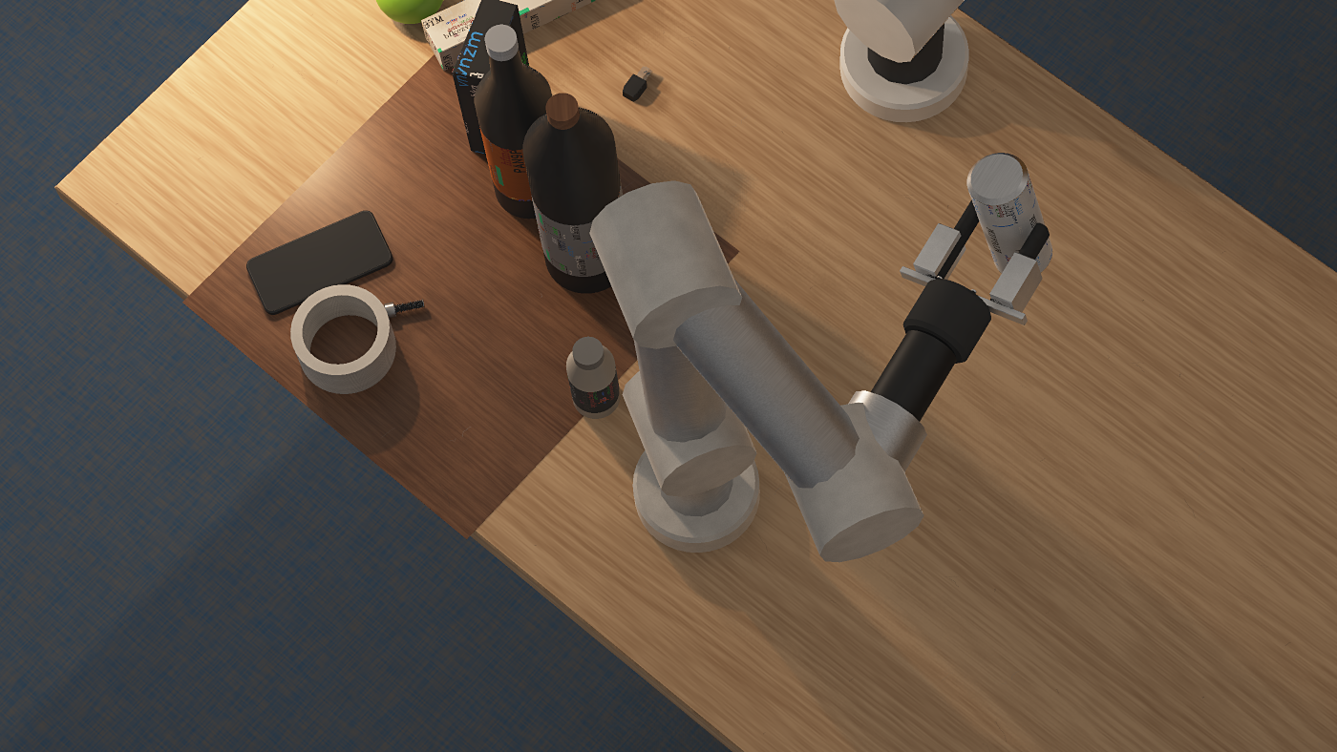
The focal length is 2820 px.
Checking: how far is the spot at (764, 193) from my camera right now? 2.9 m.
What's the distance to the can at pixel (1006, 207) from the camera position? 2.4 m.
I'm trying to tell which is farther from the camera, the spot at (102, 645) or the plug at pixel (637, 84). The spot at (102, 645).
